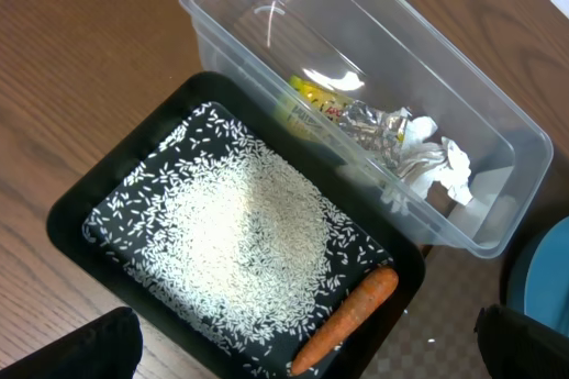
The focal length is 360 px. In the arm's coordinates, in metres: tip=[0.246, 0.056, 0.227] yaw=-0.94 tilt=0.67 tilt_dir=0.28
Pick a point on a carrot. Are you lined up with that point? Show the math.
Carrot: at (371, 292)
Going straight down, the gripper lands at: (234, 278)
Gap right in the picture ~ 0.120 m
Gap up in the picture ~ -0.012 m
Picture right, in the arm's axes = (cos(yaw), sin(yaw)) = (cos(-0.94), sin(-0.94)) = (0.590, -0.808)
Picture up, in the arm's axes = (-sin(yaw), cos(yaw)) = (0.808, 0.590)
Move = gap right * picture right + gap up * picture up = 0.120 * (0.590, -0.808) + (-0.012) * (0.808, 0.590) = (0.061, -0.104) m
Target = tip + move = (0.246, 0.056) + (0.061, -0.104) = (0.307, -0.048) m
Distance to move = sqrt(0.061**2 + (-0.104)**2) = 0.121 m
Lined up (within 0.02 m)? 0.121 >= 0.02, so no
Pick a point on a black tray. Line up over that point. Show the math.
Black tray: at (208, 87)
Going straight down, the gripper lands at: (234, 278)
Gap right in the picture ~ -0.032 m
Gap up in the picture ~ 0.168 m
Picture right, in the arm's axes = (cos(yaw), sin(yaw)) = (cos(-0.94), sin(-0.94)) = (0.590, -0.808)
Picture up, in the arm's axes = (-sin(yaw), cos(yaw)) = (0.808, 0.590)
Move = gap right * picture right + gap up * picture up = -0.032 * (0.590, -0.808) + 0.168 * (0.808, 0.590) = (0.117, 0.125) m
Target = tip + move = (0.246, 0.056) + (0.117, 0.125) = (0.363, 0.181) m
Distance to move = sqrt(0.117**2 + 0.125**2) = 0.171 m
Lined up before the move (within 0.02 m)? 0.171 >= 0.02, so no
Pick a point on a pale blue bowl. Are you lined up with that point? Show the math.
Pale blue bowl: at (547, 278)
Going straight down, the gripper lands at: (234, 278)
Gap right in the picture ~ 0.343 m
Gap up in the picture ~ -0.002 m
Picture right, in the arm's axes = (cos(yaw), sin(yaw)) = (cos(-0.94), sin(-0.94)) = (0.590, -0.808)
Picture up, in the arm's axes = (-sin(yaw), cos(yaw)) = (0.808, 0.590)
Move = gap right * picture right + gap up * picture up = 0.343 * (0.590, -0.808) + (-0.002) * (0.808, 0.590) = (0.201, -0.278) m
Target = tip + move = (0.246, 0.056) + (0.201, -0.278) = (0.447, -0.222) m
Distance to move = sqrt(0.201**2 + (-0.278)**2) = 0.343 m
Lined up (within 0.02 m)? 0.343 >= 0.02, so no
